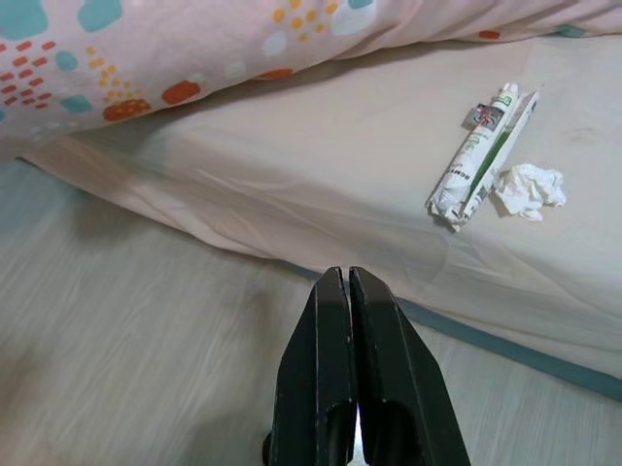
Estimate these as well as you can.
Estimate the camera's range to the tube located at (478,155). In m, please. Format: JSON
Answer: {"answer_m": 0.305}
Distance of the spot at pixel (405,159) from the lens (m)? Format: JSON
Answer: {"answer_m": 0.317}
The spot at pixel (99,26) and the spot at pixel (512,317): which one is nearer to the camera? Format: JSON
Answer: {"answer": "spot at pixel (99,26)"}
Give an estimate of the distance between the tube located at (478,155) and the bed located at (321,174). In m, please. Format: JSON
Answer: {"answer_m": 0.126}
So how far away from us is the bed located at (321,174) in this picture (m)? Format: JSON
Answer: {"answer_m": 0.328}
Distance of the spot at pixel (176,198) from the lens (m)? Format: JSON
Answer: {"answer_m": 0.494}
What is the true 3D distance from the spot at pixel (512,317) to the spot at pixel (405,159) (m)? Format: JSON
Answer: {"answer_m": 0.185}
